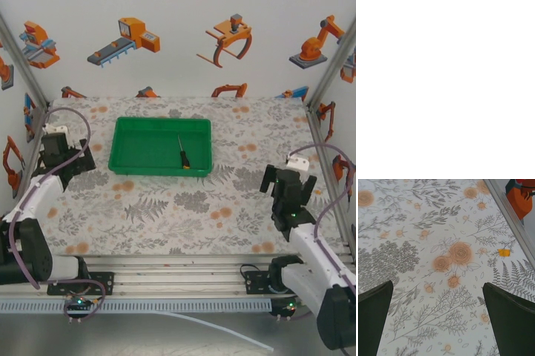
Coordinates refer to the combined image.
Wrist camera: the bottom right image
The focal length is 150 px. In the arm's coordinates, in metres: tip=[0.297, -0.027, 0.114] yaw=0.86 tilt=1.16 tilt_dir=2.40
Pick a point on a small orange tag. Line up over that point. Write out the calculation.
Small orange tag: at (503, 252)
Going straight down, the gripper lands at: (434, 295)
Error right in the picture ≈ 0.134 m
Error up in the picture ≈ 0.084 m
Picture right, in the arm's axes = (cos(yaw), sin(yaw)) = (cos(0.86), sin(0.86)) = (0.652, 0.758)
Picture up, in the arm's axes = (-sin(yaw), cos(yaw)) = (-0.758, 0.652)
Move = error right * picture right + error up * picture up = 0.134 * (0.652, 0.758) + 0.084 * (-0.758, 0.652) = (0.024, 0.156) m
New position = tip + move = (0.297, -0.027) + (0.024, 0.156) = (0.321, 0.129) m
Distance to move = sqrt(0.024^2 + 0.156^2) = 0.158 m
Lined up before moving (within 0.02 m)? 0.158 >= 0.02, so no
